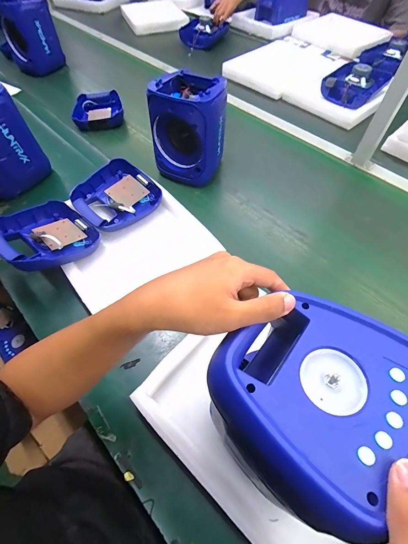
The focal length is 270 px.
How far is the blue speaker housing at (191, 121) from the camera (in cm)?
70.5
